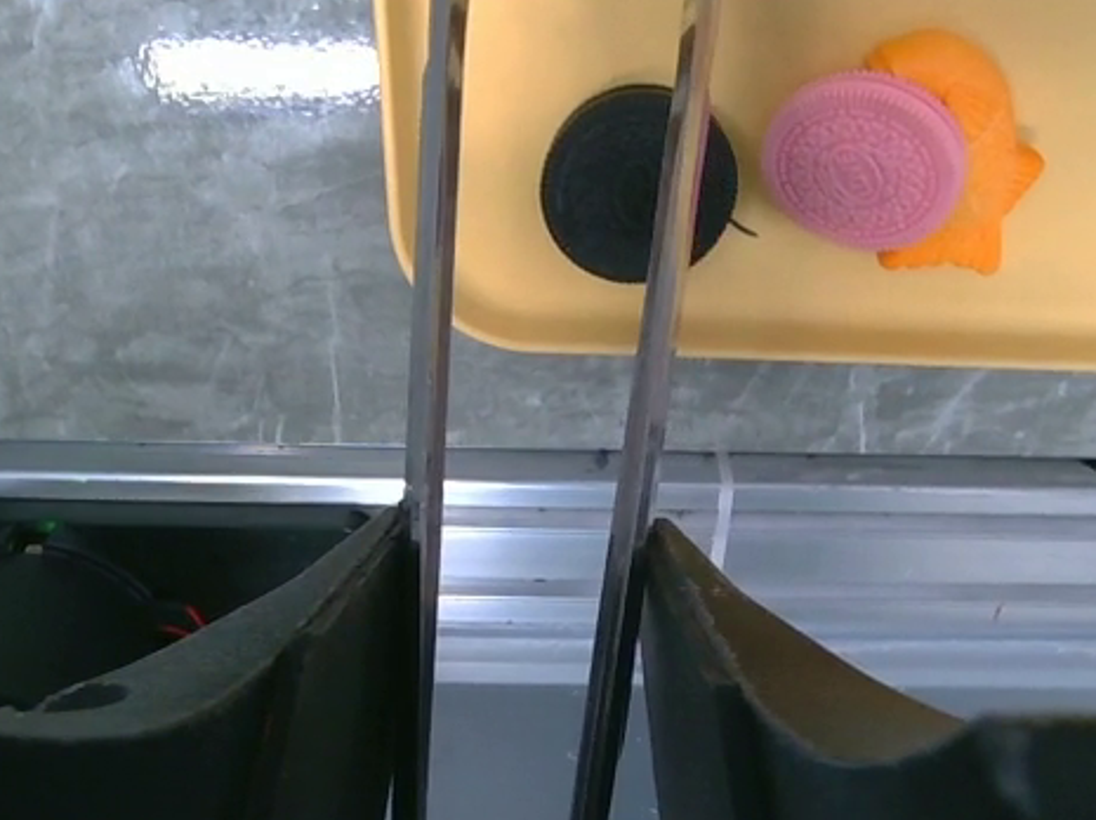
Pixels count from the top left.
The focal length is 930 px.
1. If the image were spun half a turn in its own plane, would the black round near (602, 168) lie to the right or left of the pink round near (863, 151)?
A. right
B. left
A
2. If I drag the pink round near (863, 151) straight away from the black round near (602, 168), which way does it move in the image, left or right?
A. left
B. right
B
